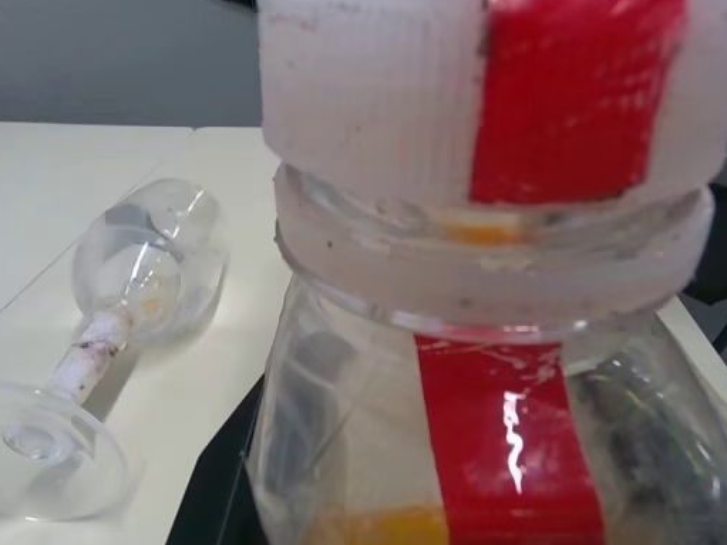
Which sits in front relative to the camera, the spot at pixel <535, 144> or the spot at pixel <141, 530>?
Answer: spot at pixel <535, 144>
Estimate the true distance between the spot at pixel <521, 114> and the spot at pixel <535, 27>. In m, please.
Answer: 0.009
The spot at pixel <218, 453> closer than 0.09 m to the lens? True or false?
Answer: true
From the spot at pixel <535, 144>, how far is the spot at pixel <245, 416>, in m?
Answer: 0.050
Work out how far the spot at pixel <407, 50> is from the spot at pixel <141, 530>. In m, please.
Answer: 0.221
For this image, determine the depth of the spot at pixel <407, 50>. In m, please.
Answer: 0.066
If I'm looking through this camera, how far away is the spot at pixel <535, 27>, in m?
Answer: 0.063
